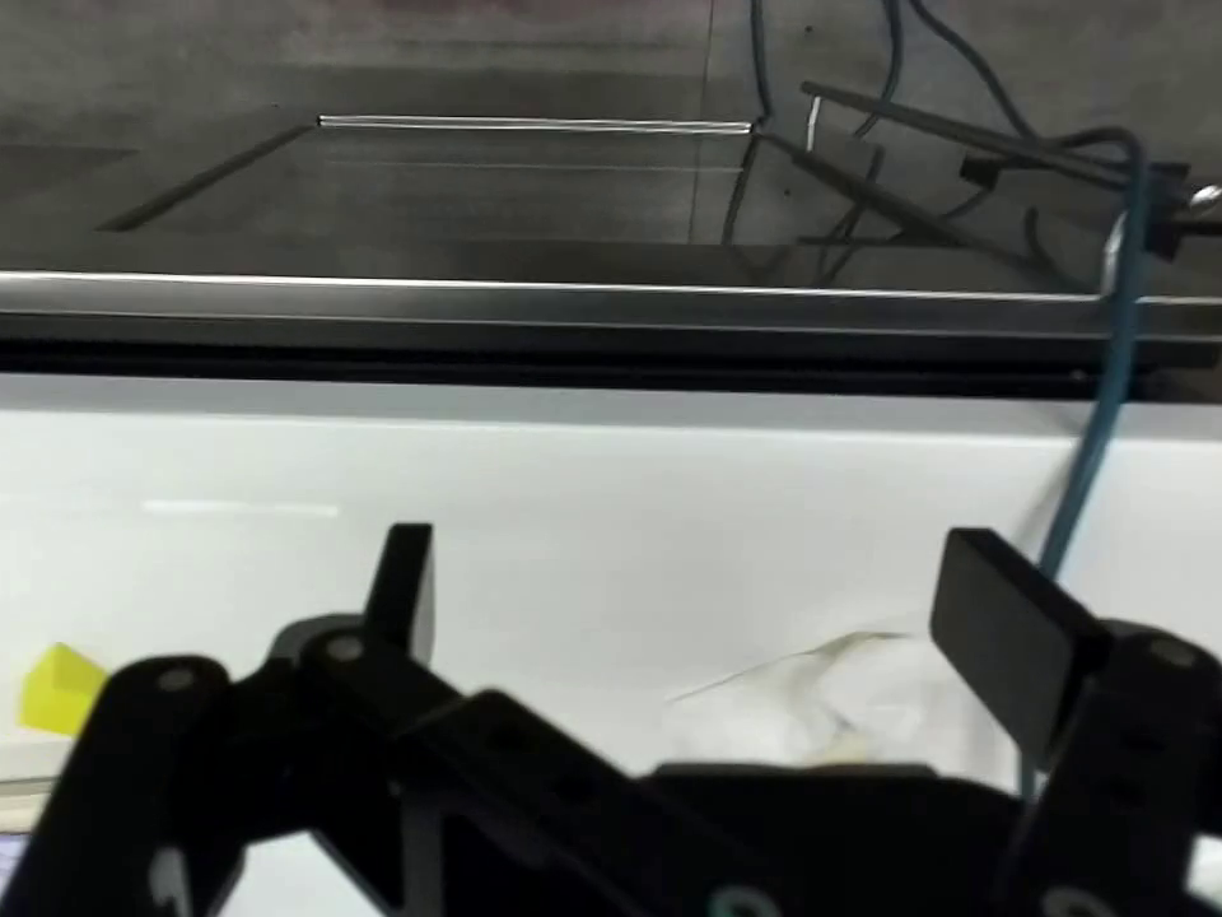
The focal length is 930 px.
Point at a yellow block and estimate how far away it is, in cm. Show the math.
Pixel: (66, 679)
Opposite edges: (40, 729), (78, 654)
Apparent span = √((78 - 40)² + (729 - 654)²) = 84 px
Physical span ≈ 3.5 cm
Distance from the camera = focal length · physical span / apparent span = 930 · 3.5 / 84 = 38.8 cm
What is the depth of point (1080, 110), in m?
1.091
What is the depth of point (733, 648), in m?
0.409
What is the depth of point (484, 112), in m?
1.103
